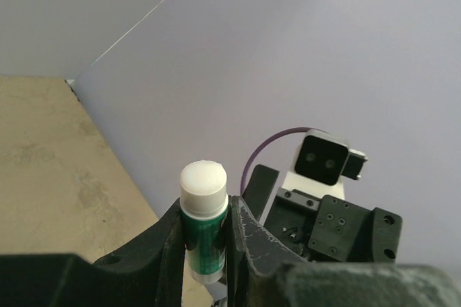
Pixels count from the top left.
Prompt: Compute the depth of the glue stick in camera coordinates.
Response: 4.2 in

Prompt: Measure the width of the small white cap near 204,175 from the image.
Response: 0.7 in

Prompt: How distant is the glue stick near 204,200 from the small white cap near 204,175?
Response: 0.4 in

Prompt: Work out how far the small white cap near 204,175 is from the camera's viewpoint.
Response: 4.3 in

